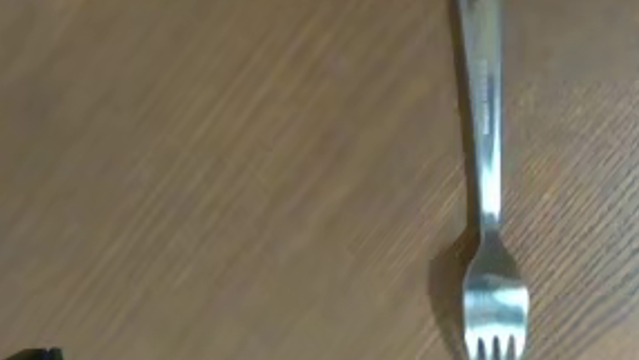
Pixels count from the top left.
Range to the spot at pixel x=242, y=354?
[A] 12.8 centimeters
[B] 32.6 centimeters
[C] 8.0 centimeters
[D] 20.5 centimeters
B
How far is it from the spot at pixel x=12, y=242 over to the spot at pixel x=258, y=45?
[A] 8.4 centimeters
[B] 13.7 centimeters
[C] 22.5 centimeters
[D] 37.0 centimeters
B
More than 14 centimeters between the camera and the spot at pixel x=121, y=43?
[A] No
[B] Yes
B
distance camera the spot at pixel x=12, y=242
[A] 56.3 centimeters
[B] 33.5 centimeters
B
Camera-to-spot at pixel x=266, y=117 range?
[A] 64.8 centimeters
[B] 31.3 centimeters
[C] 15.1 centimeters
B
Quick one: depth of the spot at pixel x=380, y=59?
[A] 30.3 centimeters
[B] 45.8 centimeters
A
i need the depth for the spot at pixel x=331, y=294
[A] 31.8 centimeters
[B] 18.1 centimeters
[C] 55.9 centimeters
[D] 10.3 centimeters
A
